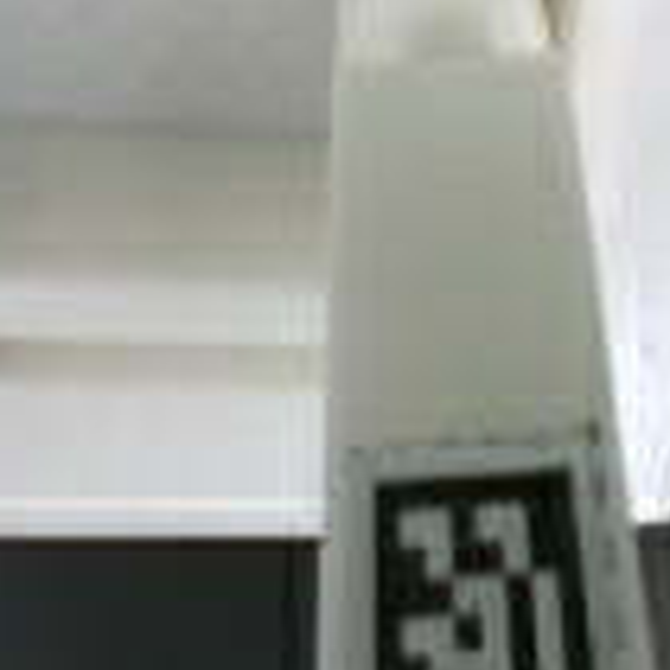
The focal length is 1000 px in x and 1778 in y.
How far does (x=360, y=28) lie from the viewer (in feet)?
0.48

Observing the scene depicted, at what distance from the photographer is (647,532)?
0.22 m

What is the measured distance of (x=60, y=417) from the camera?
176 mm

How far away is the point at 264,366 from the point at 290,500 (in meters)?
0.02

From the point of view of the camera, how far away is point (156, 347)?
0.17m

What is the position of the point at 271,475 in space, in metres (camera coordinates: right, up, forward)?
(-0.011, -0.014, 0.177)

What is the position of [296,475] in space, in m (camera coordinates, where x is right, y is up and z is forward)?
(-0.007, -0.014, 0.176)

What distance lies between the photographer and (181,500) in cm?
18.0

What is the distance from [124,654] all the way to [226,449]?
0.08 metres

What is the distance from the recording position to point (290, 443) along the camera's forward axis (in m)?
0.17

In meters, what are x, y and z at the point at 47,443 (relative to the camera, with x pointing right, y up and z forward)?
(-0.048, -0.011, 0.177)

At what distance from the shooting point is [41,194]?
0.585ft

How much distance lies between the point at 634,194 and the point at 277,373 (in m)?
0.06

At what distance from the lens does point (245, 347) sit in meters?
0.17

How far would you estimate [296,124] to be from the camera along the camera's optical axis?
0.605 ft
